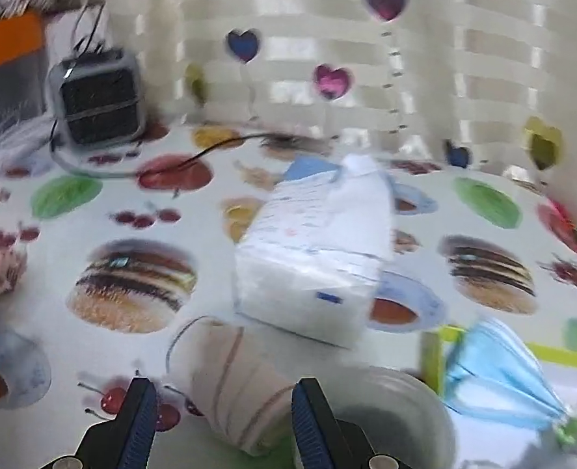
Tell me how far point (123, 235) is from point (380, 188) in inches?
8.46

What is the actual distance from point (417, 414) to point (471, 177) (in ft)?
1.336

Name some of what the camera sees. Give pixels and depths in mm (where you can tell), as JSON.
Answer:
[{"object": "blue face mask", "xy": [500, 374], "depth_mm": 197}, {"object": "rolled pale sock", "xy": [240, 393], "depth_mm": 170}, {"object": "green tray", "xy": [572, 360]}, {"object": "clear tub", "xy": [393, 426]}]

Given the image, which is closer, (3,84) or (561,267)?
(561,267)

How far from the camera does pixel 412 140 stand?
54.0cm

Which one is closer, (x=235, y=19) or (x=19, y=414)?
(x=19, y=414)

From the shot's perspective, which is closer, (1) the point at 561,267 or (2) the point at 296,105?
(1) the point at 561,267

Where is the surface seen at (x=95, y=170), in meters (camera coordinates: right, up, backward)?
(-0.224, 0.081, -0.431)

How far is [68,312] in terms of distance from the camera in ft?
0.813

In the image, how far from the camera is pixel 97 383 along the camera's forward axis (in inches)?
8.09

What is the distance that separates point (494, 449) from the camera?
190mm

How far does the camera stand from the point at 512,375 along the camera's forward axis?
7.66 inches

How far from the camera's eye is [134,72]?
437mm

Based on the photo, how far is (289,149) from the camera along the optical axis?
49.6cm

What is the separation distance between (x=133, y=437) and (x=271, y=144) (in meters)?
0.453

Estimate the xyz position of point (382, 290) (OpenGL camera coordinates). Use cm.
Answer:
(7.2, -4.1, -29.7)

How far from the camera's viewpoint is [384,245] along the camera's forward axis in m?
0.223

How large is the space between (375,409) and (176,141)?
0.441m
